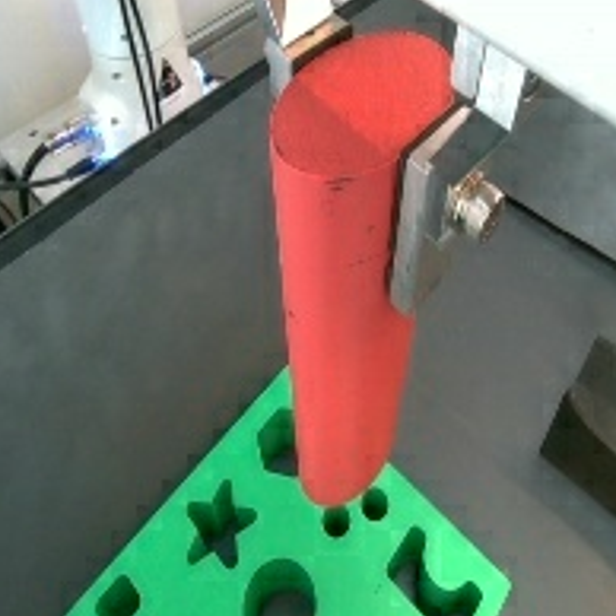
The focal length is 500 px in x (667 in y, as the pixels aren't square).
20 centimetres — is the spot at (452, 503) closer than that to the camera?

no

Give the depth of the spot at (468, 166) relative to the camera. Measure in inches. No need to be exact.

About 5 inches from the camera.

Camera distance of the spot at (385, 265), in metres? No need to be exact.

It's 0.14 metres away.

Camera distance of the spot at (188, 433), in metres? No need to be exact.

Its depth is about 0.45 metres.

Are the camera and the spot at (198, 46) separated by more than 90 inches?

no

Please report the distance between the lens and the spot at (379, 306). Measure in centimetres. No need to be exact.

About 15 centimetres from the camera.

